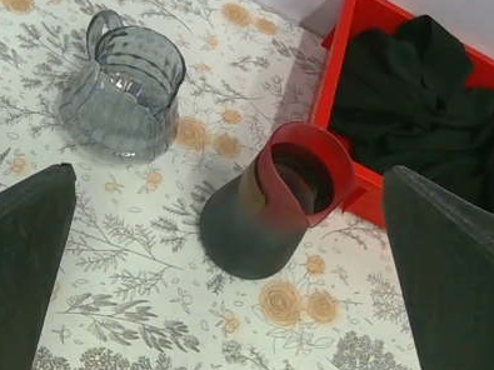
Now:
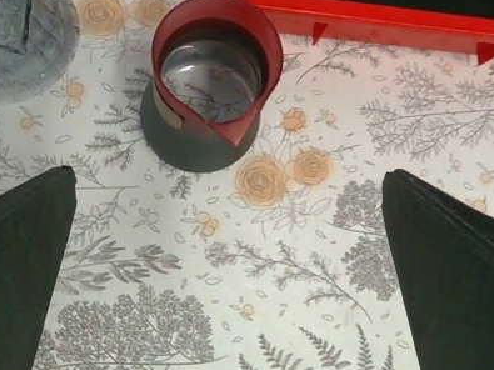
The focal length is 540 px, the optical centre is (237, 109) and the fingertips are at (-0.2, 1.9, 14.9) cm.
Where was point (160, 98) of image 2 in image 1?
[252, 183]
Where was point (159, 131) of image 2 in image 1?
[217, 227]
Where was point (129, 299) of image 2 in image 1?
[148, 363]
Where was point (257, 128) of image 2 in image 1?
[288, 259]
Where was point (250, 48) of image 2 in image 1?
[316, 178]
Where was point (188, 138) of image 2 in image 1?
[244, 235]
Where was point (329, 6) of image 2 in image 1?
[371, 176]
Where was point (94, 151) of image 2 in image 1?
[155, 228]
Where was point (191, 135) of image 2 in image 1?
[258, 226]
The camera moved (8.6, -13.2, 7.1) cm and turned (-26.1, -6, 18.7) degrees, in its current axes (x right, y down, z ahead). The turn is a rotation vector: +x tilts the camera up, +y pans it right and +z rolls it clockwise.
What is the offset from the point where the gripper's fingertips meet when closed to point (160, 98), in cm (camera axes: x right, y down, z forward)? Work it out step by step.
Same point in image 1: (252, 183)
Lens distortion: small
With the camera's turn undone = (252, 183) rotated by (26.1, 6, -18.7) degrees = (293, -85)
Disparity in y = -85 - 98 = -183 px
Pixels from centre = -85 - 109 = -194 px
Depth = (focal length * move down - pixels from centre * move ahead) / disparity = (540 * (-13.2) - (-194) * 7.1) / (-183) = (-7128 - (-1377.4)) / (-183) = -5750.6 / (-183) = 31.4 cm
Right of the camera = (x - centre x) * depth / focal length = (160 - 237) * 31.4 / 540 = -4.5 cm
Down from the camera = (y - centre y) * depth / focal length = (98 - 109) * 31.4 / 540 = -0.6 cm
Offset = (right, down, depth) - fingertips = (-4.5, -0.6, 31.4) - (-0.2, 1.9, 14.9) = (-4.3, -2.5, 16.5) cm
Is that point where the fingertips would close? no
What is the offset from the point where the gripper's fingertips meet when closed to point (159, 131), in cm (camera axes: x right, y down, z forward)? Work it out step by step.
Same point in image 1: (217, 227)
Lens distortion: small
With the camera's turn undone = (217, 227) rotated by (26.1, 6, -18.7) degrees = (272, -28)
Disparity in y = -28 - 131 = -159 px
Pixels from centre = -28 - 109 = -137 px
Depth = (focal length * move down - pixels from centre * move ahead) / disparity = (540 * (-13.2) - (-137) * 7.1) / (-159) = (-7128 - (-972.7)) / (-159) = -6155.3 / (-159) = 38.7 cm
Right of the camera = (x - centre x) * depth / focal length = (159 - 237) * 38.7 / 540 = -5.6 cm
Down from the camera = (y - centre y) * depth / focal length = (131 - 109) * 38.7 / 540 = 1.6 cm
Offset = (right, down, depth) - fingertips = (-5.6, 1.6, 38.7) - (-0.2, 1.9, 14.9) = (-5.4, -0.3, 23.8) cm
Is that point where the fingertips would close? no
